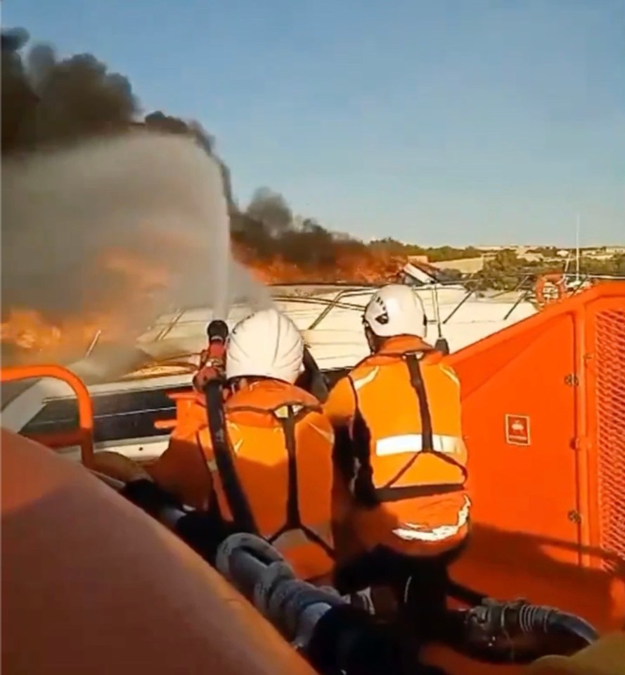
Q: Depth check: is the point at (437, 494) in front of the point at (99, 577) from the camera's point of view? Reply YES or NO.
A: NO
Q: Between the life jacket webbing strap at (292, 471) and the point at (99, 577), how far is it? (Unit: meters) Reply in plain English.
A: A string stretched from the point at (99, 577) to the life jacket webbing strap at (292, 471) would measure 1.89 m.
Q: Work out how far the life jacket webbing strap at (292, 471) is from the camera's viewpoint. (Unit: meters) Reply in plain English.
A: Relative to the camera, the life jacket webbing strap at (292, 471) sits at a depth of 4.92 m.
